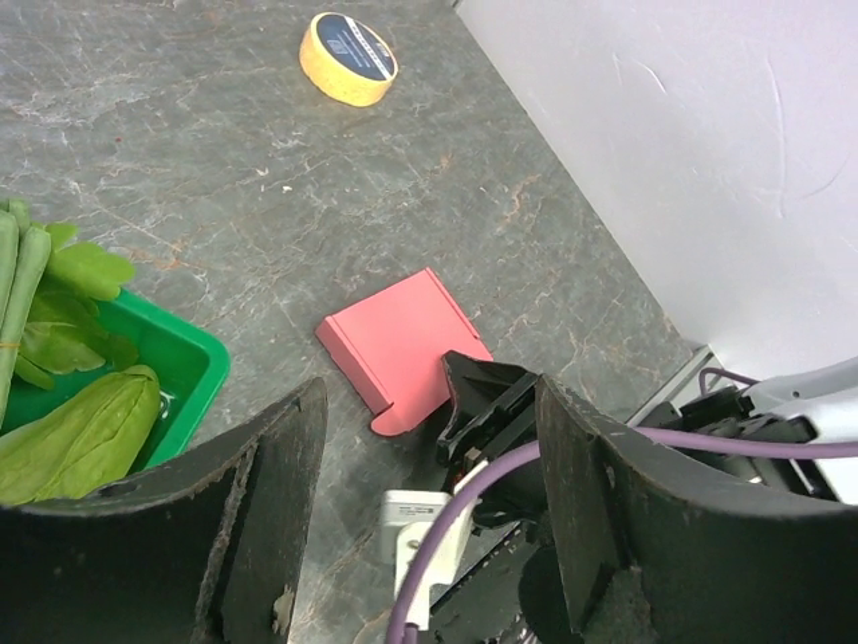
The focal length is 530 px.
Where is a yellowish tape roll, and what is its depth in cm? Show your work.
Pixel: (346, 61)
Endpoints: (303, 38), (392, 83)
Span in pixels = √((392 − 303)² + (83 − 38)²) = 100 px
Physical span ≈ 10.2 cm
Depth = focal length × physical span / span in pixels = 530 × 10.2 / 100 = 54.1 cm
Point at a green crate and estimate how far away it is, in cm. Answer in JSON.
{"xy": [189, 358], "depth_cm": 29.6}
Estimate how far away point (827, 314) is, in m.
0.685
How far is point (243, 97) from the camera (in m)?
0.493
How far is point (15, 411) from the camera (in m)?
0.277
